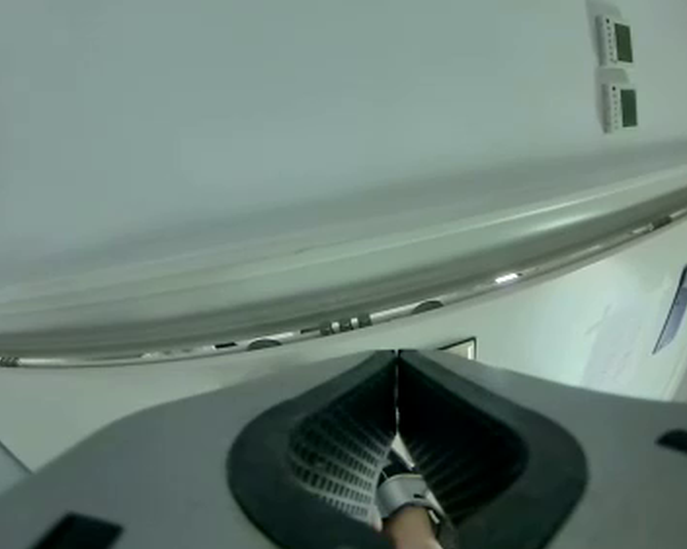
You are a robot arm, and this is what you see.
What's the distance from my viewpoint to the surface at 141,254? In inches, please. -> Approx. 14.6in
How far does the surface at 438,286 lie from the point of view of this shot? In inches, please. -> Approx. 15.7in
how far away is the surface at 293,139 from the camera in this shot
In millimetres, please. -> Approx. 322mm
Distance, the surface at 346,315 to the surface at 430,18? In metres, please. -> Approx. 0.402m
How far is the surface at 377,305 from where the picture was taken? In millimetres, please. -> Approx. 400mm
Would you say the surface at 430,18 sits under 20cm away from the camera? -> No
